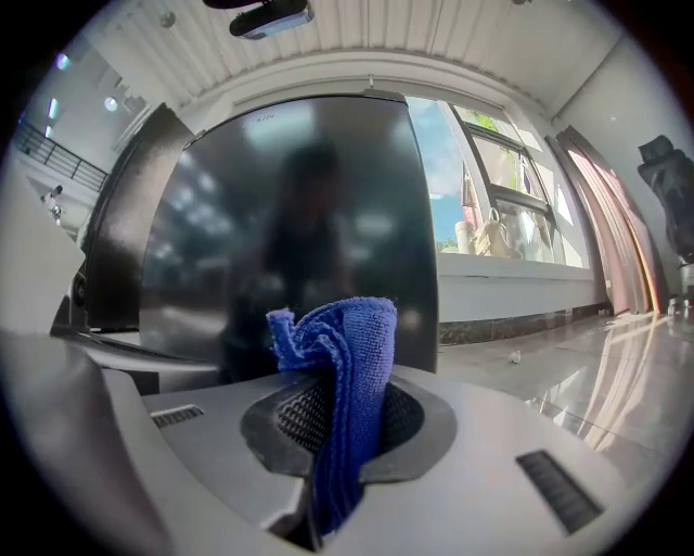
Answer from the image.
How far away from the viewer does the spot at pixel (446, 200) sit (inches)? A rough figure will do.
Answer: Roughly 44 in.
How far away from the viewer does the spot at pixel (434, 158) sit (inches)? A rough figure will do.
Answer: Roughly 46 in.
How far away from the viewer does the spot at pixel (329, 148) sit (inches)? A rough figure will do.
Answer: Roughly 5 in.
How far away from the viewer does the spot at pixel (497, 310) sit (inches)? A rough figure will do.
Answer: Roughly 24 in.
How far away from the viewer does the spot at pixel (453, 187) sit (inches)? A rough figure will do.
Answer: Roughly 45 in.
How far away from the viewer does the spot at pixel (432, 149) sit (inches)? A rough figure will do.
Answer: Roughly 46 in.
